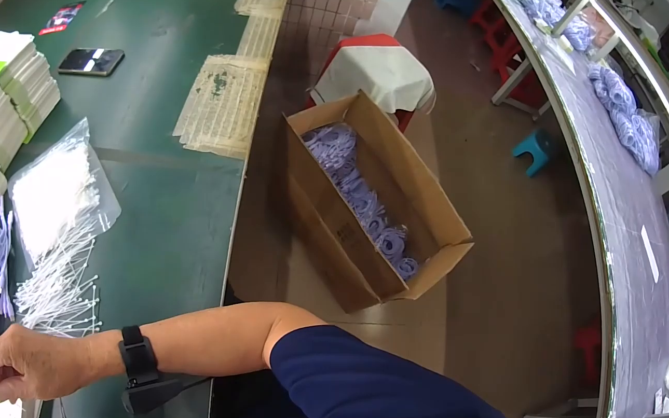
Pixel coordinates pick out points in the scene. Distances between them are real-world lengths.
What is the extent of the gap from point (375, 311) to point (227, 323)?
103.4cm

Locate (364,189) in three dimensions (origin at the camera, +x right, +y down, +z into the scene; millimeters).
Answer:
(120, -76, 1256)

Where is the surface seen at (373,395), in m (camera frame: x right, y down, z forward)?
(0.031, 0.134, 0.202)

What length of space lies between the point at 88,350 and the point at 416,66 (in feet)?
4.252

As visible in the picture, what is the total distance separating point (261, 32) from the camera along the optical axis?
1.991 ft

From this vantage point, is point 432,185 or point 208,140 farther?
point 432,185

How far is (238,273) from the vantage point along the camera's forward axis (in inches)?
51.93

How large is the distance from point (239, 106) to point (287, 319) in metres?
0.367

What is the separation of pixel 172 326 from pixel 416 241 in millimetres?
1005

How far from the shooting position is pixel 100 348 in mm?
228

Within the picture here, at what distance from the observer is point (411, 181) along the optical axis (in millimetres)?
1015

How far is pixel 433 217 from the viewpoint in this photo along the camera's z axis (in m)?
1.004

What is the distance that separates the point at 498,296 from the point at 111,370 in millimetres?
1653

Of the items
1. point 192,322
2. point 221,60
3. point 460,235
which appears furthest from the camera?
point 460,235

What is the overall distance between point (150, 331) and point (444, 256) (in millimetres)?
838

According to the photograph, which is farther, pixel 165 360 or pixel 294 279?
pixel 294 279

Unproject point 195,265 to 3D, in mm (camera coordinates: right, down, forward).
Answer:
(-228, 94, 487)

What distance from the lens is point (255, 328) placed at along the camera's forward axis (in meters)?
0.334

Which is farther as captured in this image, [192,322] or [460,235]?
[460,235]

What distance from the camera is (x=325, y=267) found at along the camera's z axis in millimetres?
1097

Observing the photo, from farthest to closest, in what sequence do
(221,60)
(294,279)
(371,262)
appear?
(294,279) > (371,262) > (221,60)

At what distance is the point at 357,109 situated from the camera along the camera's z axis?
1.091 meters

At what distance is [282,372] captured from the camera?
287 mm
